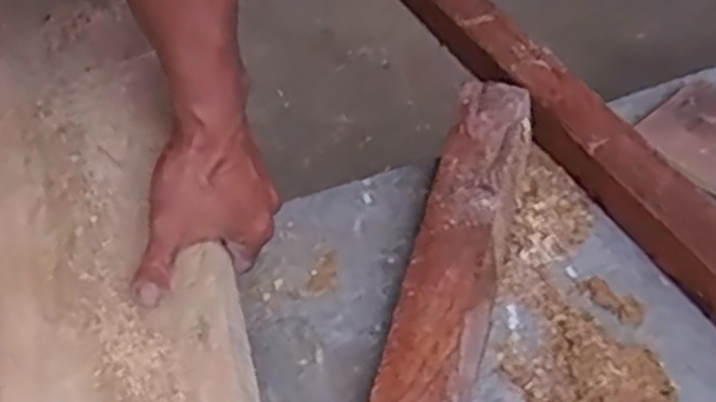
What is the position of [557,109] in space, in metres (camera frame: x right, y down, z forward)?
(0.167, -0.076, 0.705)

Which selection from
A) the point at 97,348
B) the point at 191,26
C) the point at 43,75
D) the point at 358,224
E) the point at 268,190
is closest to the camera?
the point at 191,26

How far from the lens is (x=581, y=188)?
2.314 feet

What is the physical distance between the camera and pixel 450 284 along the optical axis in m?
0.57

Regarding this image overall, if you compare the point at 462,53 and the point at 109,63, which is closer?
the point at 109,63

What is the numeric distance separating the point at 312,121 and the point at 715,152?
2.953 ft

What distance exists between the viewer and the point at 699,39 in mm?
1564

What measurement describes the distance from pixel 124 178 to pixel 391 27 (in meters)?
1.17

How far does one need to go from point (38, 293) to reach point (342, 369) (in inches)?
8.53

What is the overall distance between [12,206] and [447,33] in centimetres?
45.5

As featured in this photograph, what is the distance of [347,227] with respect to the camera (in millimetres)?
678

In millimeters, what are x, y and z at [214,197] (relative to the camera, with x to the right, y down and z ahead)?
(-84, -2, 477)

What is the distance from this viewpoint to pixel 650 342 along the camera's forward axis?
600 millimetres

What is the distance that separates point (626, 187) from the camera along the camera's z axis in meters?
0.65

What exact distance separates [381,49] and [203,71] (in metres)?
1.21

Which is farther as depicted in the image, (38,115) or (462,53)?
(462,53)

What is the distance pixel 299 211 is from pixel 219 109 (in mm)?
236

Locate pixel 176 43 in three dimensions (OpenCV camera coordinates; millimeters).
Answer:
(-95, -82, 428)

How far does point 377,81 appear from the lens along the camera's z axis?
5.190 ft

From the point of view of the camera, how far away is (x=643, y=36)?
170.2 centimetres

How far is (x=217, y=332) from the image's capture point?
0.46 m

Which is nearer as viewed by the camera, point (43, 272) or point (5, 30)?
point (43, 272)

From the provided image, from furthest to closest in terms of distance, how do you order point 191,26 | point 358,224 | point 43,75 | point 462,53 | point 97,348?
point 462,53 > point 358,224 > point 43,75 > point 97,348 > point 191,26
